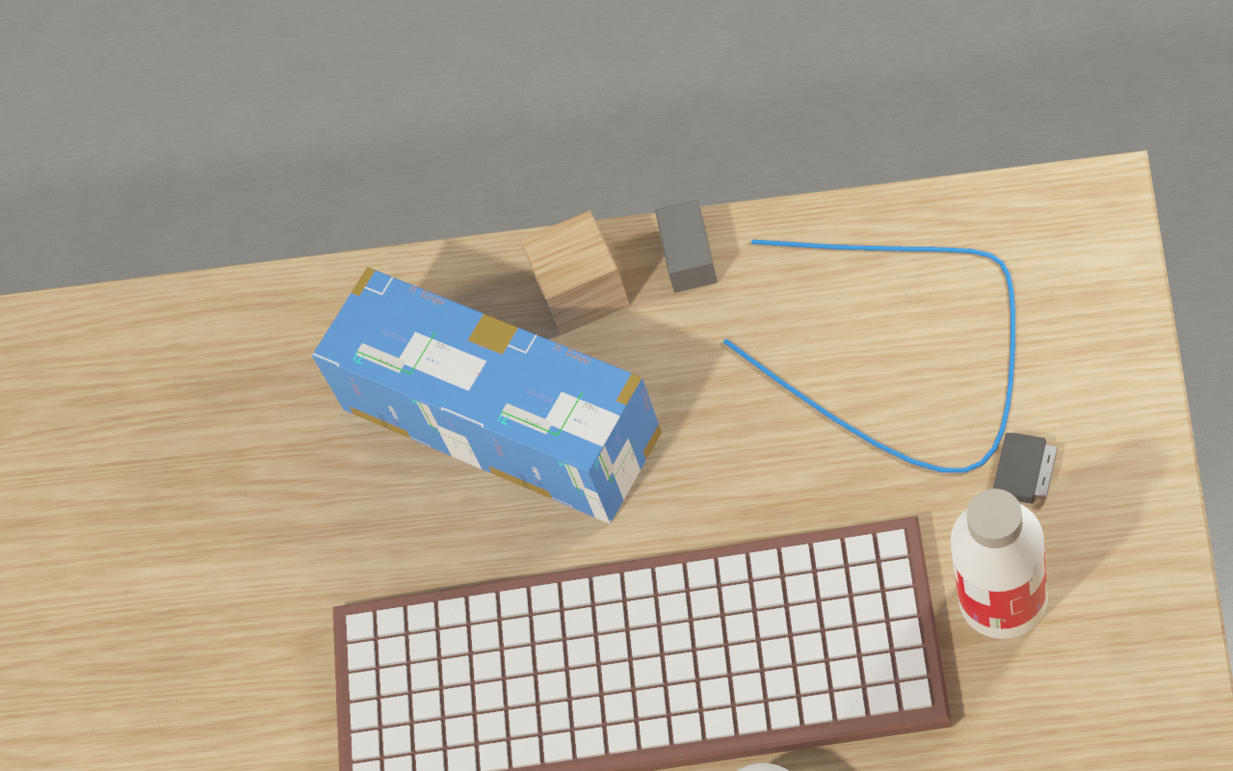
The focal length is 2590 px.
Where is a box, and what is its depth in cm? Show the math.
Location: (489, 393)
Opposite edges: (331, 324), (645, 459)
Size in the image = √((645 − 331)² + (459 − 324)²) = 342 px
Actual size ≈ 21.0 cm
Depth = focal length × actual size / size in the image = 2590 × 21.0 / 342 = 159.0 cm
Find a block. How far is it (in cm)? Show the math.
Location: (686, 246)
Opposite edges: (676, 204), (695, 287)
Size in the image = √((695 − 676)² + (287 − 204)²) = 85 px
Actual size ≈ 5.4 cm
Depth = focal length × actual size / size in the image = 2590 × 5.4 / 85 = 164.5 cm
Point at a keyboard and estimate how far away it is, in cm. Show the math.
Location: (648, 659)
Opposite edges: (337, 713), (934, 621)
Size in the image = √((934 − 337)² + (713 − 621)²) = 604 px
Actual size ≈ 35.7 cm
Depth = focal length × actual size / size in the image = 2590 × 35.7 / 604 = 153.1 cm
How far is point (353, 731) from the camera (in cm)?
152.9
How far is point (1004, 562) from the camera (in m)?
1.421
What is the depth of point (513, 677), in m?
1.527
